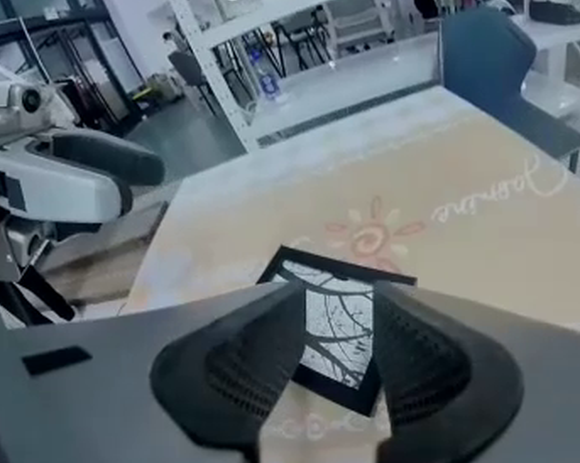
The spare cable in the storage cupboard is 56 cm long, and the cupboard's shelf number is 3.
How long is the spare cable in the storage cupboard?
56 cm
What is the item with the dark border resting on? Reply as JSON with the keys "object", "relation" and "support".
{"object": "black-framed picture", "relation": "on", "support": "table"}
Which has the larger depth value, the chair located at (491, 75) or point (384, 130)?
The chair located at (491, 75)
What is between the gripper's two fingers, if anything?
A black-framed picture
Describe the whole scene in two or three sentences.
A gripper with two dark, ridged fingers reaches over a tan table covering decorated with a sun drawing and white cursive lettering. Part of another robot arm is visible on the left. Chairs, white shelving and other furniture fill the room behind the table.
